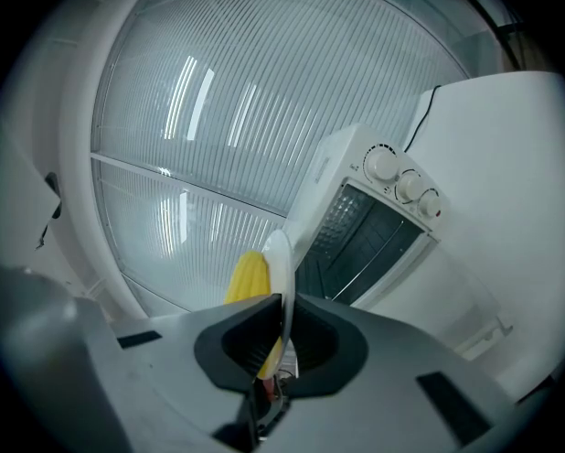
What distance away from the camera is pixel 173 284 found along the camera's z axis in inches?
30.80

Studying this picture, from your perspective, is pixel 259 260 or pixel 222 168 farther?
pixel 222 168

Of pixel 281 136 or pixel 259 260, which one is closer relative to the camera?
pixel 259 260

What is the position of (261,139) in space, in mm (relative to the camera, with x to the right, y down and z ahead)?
(-68, -273, 390)

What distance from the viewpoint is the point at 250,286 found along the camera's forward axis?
0.133 metres

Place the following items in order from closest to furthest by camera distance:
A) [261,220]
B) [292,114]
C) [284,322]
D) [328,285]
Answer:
[284,322] → [292,114] → [328,285] → [261,220]

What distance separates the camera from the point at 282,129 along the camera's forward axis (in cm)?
37.2

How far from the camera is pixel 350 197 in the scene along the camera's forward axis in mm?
424

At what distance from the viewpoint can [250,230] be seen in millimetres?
542

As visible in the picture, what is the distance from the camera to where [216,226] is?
1.785 feet

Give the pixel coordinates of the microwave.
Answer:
(374, 226)

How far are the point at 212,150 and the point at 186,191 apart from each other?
20.0 cm

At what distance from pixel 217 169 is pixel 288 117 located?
11.46 inches

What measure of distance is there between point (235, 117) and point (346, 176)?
41.3cm

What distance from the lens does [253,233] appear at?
54.9cm

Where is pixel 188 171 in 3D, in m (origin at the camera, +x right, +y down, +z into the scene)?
(-0.352, -0.206, 0.443)

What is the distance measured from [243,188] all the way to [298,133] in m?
0.258

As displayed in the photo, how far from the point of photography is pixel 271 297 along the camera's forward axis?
94 millimetres
